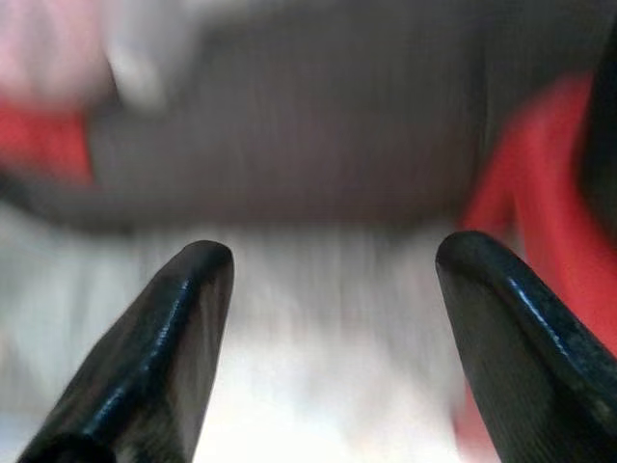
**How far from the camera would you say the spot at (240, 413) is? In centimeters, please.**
Approximately 67.6 cm.

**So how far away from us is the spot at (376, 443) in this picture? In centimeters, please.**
I'd say 61.5 cm.

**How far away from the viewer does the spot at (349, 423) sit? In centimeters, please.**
That's 63.5 cm.

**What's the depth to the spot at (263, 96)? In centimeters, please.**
I'd say 46.4 cm.

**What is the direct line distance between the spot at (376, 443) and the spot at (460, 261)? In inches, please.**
Around 24.4 in.

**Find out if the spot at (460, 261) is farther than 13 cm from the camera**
no

